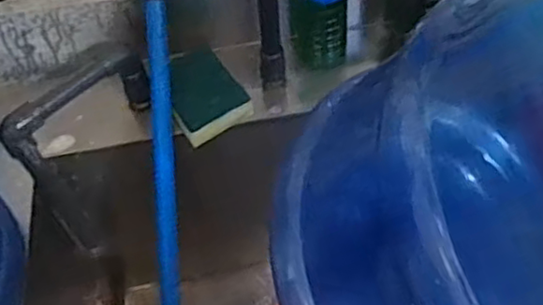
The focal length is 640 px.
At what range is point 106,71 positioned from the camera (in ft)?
2.173

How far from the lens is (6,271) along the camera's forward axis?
572 mm

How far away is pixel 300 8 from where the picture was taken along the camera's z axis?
27.70 inches

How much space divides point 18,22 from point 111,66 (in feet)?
0.419

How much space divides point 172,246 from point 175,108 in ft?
0.498

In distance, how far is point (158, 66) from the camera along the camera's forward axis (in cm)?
68.3

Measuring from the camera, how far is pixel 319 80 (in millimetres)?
764

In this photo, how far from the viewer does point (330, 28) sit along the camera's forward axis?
72.3 cm

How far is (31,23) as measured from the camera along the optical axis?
71.2 cm

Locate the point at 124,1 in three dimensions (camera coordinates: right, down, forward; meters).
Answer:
(-0.158, -0.166, 0.709)

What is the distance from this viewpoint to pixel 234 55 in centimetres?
80.6

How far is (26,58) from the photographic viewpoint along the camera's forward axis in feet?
2.465

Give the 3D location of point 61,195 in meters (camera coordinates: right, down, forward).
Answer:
(-0.227, 0.044, 0.742)

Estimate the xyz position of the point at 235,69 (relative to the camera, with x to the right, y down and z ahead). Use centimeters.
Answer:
(-4.3, -10.5, 80.7)
